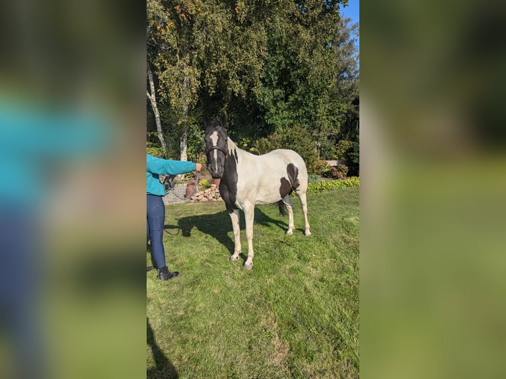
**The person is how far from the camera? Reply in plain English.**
About 3.26 m.

